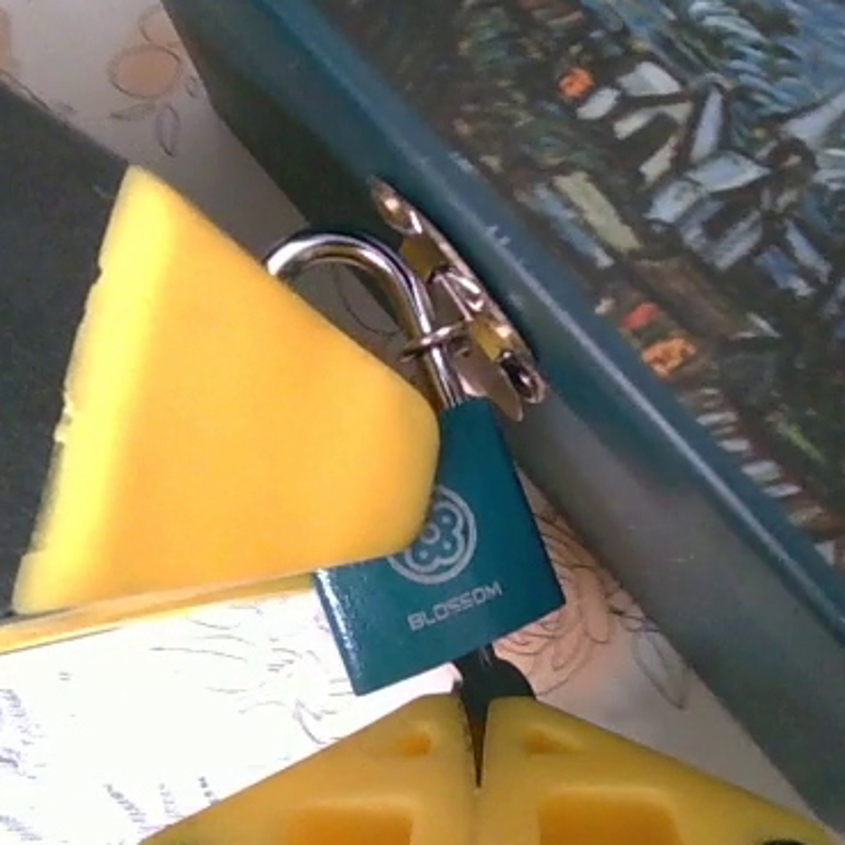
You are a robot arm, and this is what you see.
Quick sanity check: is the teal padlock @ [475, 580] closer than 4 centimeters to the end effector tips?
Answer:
Yes.
